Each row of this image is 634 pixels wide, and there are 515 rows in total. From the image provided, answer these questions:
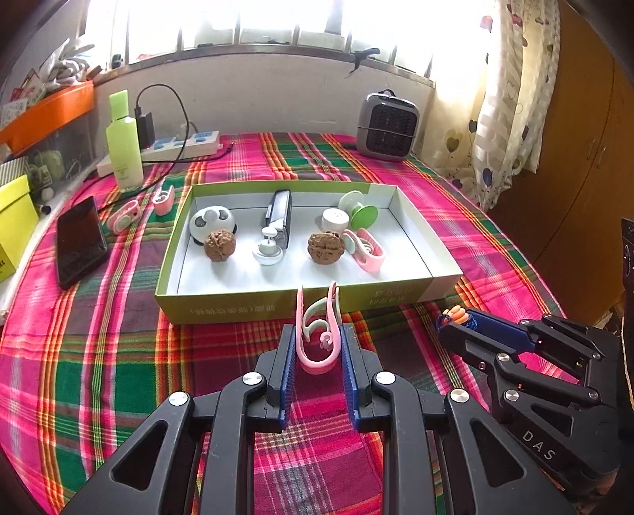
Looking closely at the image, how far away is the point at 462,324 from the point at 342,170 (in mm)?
315

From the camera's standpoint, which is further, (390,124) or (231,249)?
(390,124)

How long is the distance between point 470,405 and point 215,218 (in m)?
0.230

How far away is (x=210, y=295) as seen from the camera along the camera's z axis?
140 mm

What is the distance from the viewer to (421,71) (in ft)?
1.700

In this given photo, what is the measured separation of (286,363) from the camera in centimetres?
9.1

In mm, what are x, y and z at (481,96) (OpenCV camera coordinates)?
(469, -493, 445)

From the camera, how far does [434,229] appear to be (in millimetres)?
292

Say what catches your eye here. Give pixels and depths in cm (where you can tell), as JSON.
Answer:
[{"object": "green spool", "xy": [358, 209], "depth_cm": 24.3}, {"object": "shallow green box", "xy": [222, 309], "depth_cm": 15.2}, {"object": "power strip", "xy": [190, 145], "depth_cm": 34.2}, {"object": "pink clip", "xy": [368, 249], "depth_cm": 21.8}, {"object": "green bottle", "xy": [123, 143]}, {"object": "black stapler", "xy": [279, 214], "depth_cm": 21.7}]

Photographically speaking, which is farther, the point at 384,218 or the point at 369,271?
the point at 384,218

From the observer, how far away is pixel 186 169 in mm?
322

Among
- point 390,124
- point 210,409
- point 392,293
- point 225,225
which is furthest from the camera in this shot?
point 390,124

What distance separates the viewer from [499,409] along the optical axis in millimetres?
71

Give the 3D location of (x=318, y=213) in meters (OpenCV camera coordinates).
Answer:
(0.001, -0.063, 0.271)

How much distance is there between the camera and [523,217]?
735 millimetres

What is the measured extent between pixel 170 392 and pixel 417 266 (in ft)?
0.795

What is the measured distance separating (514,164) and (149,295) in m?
1.131

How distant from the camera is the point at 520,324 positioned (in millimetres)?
113
